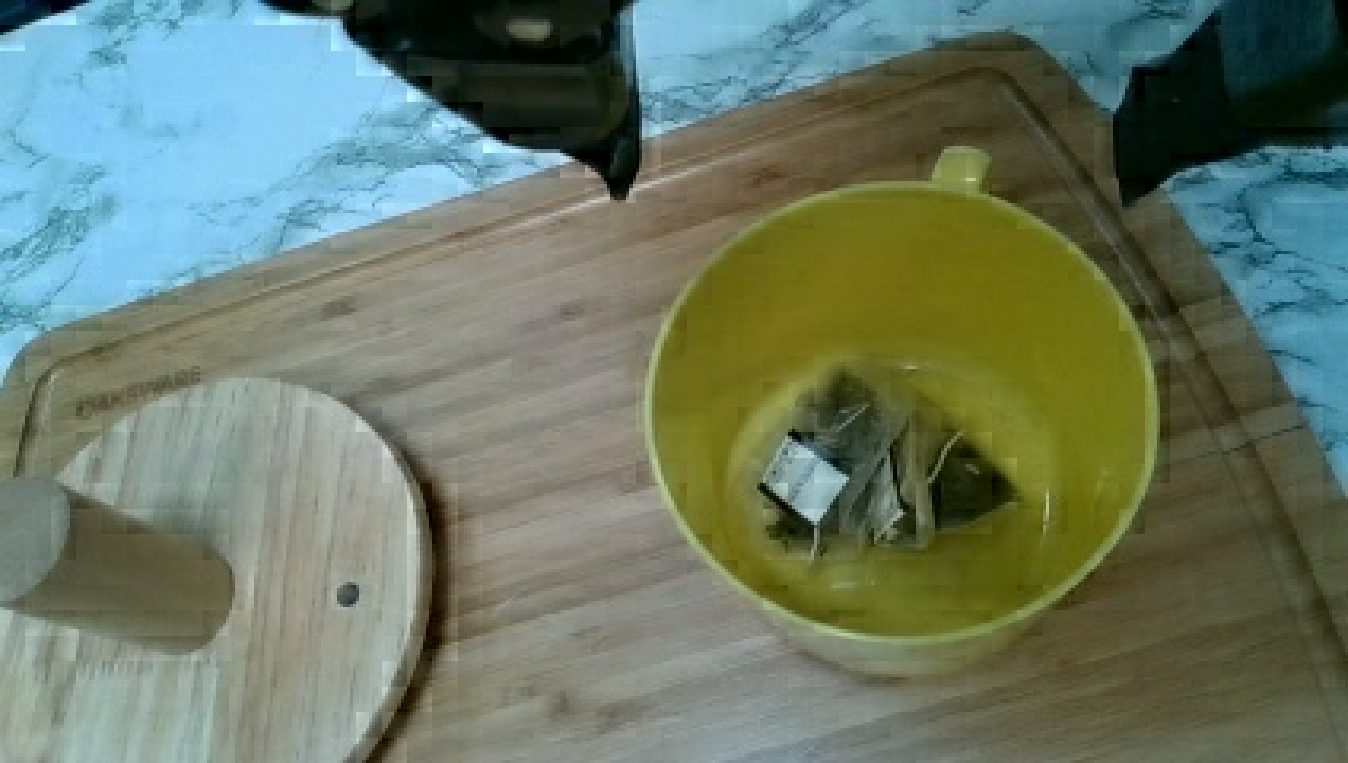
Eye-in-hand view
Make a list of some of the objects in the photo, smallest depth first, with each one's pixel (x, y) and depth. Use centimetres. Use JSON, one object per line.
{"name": "yellow plastic mug", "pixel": [964, 294], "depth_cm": 25.6}
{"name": "tea bag", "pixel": [866, 456], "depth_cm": 26.1}
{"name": "wooden paper towel holder", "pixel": [233, 567], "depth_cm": 28.7}
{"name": "wooden cutting board", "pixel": [500, 338], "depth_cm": 33.4}

